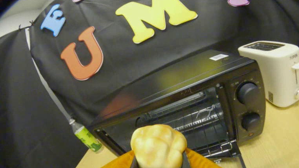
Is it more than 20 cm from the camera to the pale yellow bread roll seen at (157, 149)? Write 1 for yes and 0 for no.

0

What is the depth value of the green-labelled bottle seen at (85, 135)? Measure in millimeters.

I'd say 429 mm.

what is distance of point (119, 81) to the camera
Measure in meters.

0.631 m or so.

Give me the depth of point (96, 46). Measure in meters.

It's about 0.620 m away.

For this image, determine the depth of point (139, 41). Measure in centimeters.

I'd say 57.7 cm.

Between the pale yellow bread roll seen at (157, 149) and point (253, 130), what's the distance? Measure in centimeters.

17.8 cm

